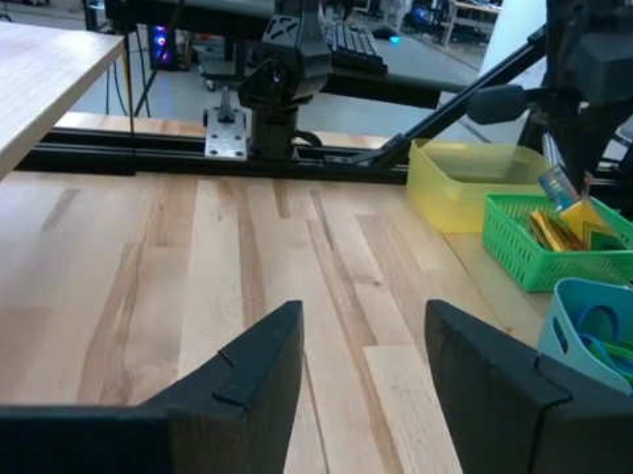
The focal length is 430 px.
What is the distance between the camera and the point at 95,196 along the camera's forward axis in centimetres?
44.3

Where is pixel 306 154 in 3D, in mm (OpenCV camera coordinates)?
(-13, -109, 569)

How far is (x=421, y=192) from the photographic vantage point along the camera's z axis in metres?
0.51

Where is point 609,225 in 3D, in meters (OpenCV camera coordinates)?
(0.303, -0.012, 0.429)

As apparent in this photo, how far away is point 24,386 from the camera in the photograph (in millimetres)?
258

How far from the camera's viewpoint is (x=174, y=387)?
6.3cm

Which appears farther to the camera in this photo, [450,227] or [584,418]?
[450,227]

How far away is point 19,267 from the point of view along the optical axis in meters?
0.34

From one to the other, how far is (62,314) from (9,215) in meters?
0.15

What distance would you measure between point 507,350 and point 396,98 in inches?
34.06

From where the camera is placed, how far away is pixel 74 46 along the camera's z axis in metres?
0.37

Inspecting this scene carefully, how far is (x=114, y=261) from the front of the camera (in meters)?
0.36

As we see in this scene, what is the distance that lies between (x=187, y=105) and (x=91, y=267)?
2.79 metres

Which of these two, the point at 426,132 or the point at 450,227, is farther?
the point at 426,132

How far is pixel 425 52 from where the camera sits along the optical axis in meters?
1.14

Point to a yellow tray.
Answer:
(472,184)

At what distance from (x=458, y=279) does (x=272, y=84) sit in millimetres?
281

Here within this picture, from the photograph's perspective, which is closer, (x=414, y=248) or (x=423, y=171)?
(x=414, y=248)
